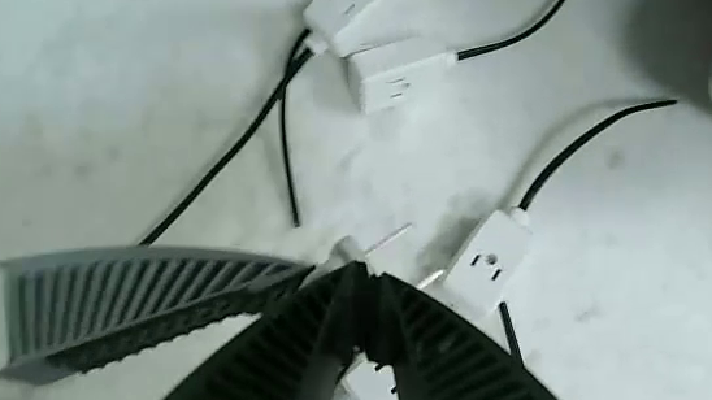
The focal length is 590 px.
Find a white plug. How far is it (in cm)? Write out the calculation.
Pixel: (403, 72)
Edges: (350, 86), (455, 58)
Span in the image = √((455 − 350)² + (86 − 58)²) = 109 px
True span ≈ 6.0 cm
Depth = focal length × true span ÷ span in the image = 590 × 6.0 ÷ 109 = 32.5 cm
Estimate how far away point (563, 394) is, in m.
0.29
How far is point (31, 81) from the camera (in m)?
0.31
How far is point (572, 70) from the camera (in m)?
0.34
